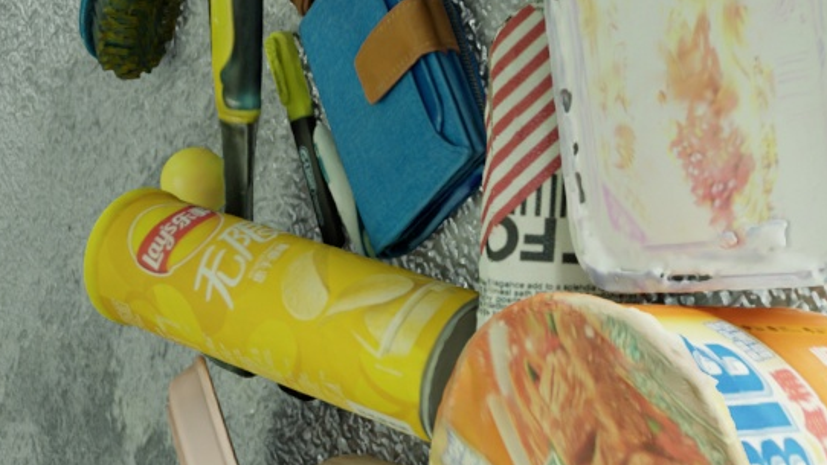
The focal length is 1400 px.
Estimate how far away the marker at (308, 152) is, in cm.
72.7
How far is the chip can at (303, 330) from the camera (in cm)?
64.7
